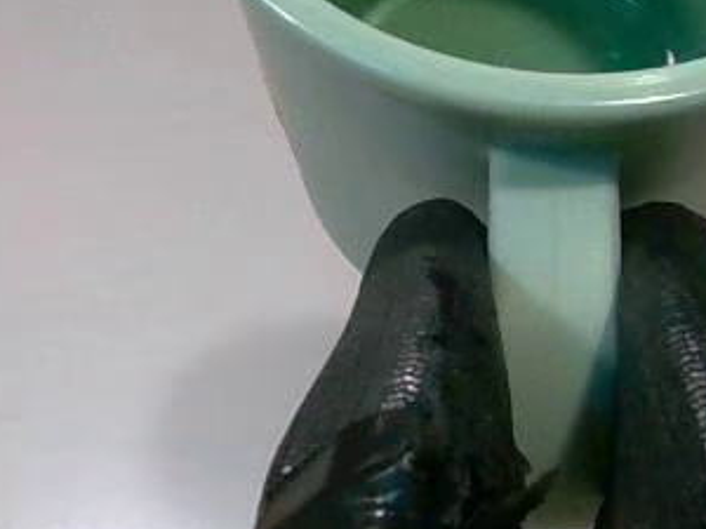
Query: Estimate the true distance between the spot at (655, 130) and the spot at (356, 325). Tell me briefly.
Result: A string stretched from the spot at (655, 130) to the spot at (356, 325) would measure 2.9 cm.
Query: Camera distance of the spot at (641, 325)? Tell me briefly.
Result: In camera coordinates, the spot at (641, 325) has a depth of 7.2 cm.
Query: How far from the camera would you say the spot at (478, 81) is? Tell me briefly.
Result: The spot at (478, 81) is at a depth of 7.6 cm.
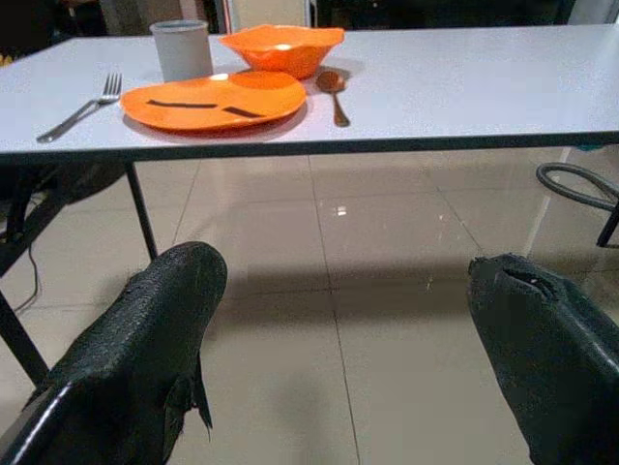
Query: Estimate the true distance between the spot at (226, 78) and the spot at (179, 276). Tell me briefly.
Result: A string stretched from the spot at (226, 78) to the spot at (179, 276) would measure 53.2 cm.
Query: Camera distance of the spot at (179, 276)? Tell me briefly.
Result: In camera coordinates, the spot at (179, 276) has a depth of 7.9 cm.
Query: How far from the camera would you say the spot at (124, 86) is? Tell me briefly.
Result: The spot at (124, 86) is at a depth of 55.2 cm.
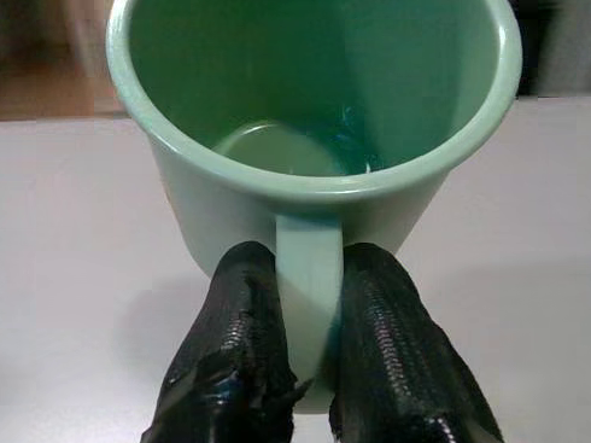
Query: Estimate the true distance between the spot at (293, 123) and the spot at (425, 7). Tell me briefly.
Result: A string stretched from the spot at (293, 123) to the spot at (425, 7) would measure 6.7 cm.
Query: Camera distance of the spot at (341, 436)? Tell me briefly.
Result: In camera coordinates, the spot at (341, 436) has a depth of 7.7 cm.
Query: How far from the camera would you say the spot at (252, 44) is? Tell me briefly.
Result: The spot at (252, 44) is at a depth of 14.8 cm.
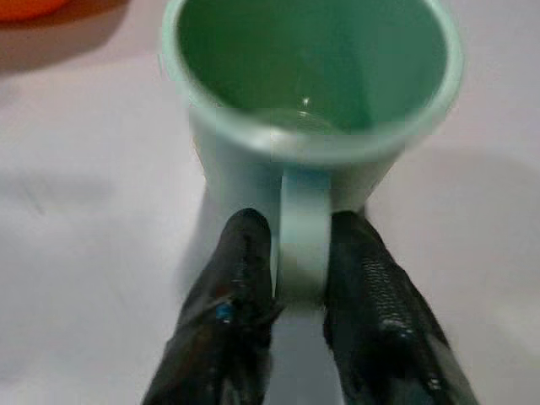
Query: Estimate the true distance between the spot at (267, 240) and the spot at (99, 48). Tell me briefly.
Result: A string stretched from the spot at (267, 240) to the spot at (99, 48) would measure 21.5 cm.
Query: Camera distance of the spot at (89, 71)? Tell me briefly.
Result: In camera coordinates, the spot at (89, 71) has a depth of 21.3 cm.
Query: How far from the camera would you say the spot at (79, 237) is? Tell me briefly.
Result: The spot at (79, 237) is at a depth of 15.4 cm.
